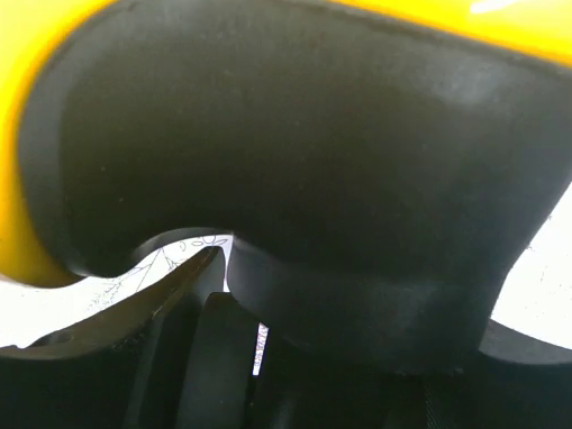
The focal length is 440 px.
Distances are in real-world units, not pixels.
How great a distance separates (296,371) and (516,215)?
1.95 inches

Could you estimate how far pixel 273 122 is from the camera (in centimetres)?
6.4

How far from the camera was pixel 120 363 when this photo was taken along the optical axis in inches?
2.73

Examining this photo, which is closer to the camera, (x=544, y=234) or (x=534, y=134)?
(x=534, y=134)

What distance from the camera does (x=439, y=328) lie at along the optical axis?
7.2 cm

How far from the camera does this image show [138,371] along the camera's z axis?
0.077 m

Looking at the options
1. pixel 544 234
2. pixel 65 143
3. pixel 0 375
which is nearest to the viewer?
pixel 0 375

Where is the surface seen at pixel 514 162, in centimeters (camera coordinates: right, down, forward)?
(3.3, -0.8, 6.3)

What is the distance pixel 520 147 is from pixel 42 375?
0.220 ft

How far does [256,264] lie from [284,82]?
0.035m

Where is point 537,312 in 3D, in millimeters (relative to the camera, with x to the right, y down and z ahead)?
(166, 65, 284)

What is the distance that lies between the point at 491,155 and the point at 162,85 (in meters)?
0.048

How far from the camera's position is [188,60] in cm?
6.1

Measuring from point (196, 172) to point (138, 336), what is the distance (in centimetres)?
3.2

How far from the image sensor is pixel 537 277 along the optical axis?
280 millimetres

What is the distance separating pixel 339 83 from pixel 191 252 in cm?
23.3

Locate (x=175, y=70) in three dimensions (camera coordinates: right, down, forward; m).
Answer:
(-0.015, -0.020, 0.062)

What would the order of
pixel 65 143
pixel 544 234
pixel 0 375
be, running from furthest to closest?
pixel 544 234 > pixel 65 143 > pixel 0 375

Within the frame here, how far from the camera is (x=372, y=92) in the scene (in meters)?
0.060

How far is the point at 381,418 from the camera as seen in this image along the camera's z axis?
0.271 ft

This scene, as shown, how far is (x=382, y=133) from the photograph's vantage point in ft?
0.204

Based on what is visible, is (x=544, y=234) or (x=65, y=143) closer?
(x=65, y=143)
